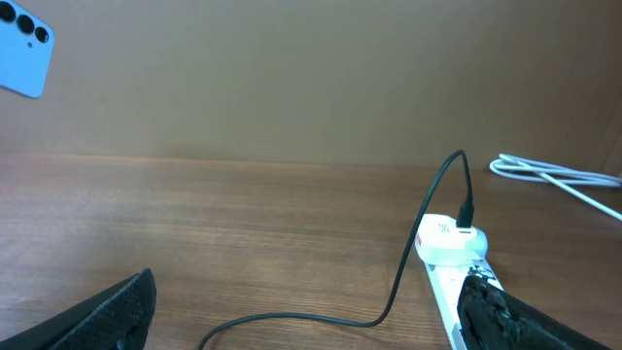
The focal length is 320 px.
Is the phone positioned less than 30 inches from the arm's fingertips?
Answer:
Yes.
